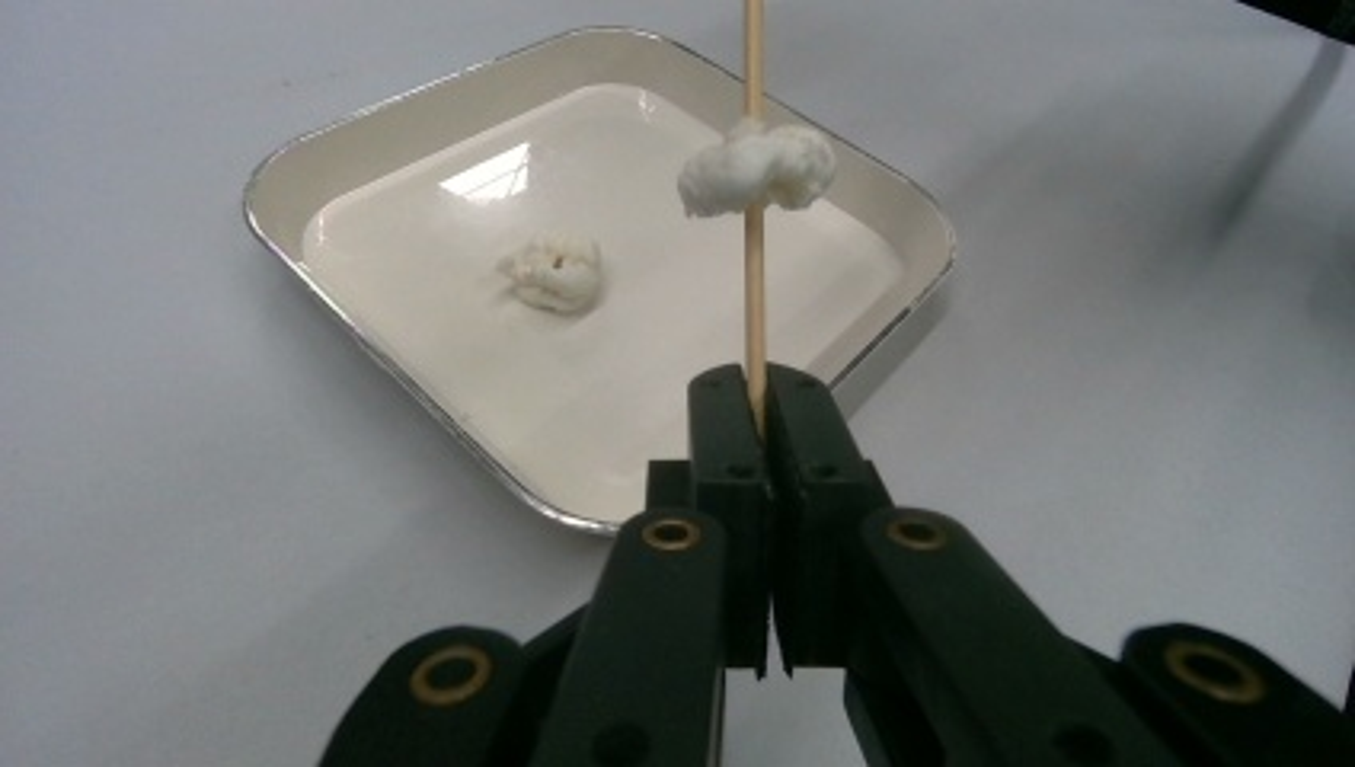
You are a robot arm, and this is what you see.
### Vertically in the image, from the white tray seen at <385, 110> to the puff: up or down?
Down

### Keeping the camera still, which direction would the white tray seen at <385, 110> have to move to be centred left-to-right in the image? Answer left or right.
Right

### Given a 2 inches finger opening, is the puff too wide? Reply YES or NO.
NO

